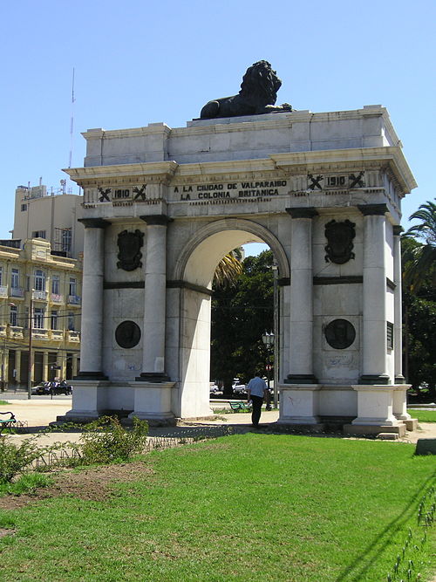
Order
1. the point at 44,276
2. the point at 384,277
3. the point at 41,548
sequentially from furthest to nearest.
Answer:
the point at 44,276
the point at 384,277
the point at 41,548

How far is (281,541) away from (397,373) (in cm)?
1761

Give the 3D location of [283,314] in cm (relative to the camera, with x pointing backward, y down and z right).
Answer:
(-2425, 71, 200)

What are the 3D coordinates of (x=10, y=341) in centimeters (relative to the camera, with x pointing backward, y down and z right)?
(-7075, 448, -1841)

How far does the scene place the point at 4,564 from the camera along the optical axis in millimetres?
7684

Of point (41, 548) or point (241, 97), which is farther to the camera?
point (241, 97)

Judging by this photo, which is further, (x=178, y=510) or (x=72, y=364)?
(x=72, y=364)

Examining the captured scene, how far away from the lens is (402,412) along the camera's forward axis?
81.4 ft

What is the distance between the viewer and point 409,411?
1463 inches

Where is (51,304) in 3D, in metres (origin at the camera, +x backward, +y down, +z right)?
(-77.38, 1.35, -16.08)

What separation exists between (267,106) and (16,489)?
1740 centimetres

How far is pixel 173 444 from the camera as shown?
18.4 m

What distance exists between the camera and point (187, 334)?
26.2 meters

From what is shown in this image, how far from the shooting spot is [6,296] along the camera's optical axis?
7219cm

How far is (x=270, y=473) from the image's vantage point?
44.0ft

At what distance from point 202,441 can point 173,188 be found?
9416 mm

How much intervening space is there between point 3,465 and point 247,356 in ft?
149

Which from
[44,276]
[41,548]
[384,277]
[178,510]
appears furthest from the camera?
[44,276]

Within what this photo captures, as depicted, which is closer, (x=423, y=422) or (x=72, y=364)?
(x=423, y=422)

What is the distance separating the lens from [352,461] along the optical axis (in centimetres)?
1532

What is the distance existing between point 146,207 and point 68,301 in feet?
183

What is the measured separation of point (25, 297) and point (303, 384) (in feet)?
182

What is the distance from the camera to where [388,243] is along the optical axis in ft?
82.0
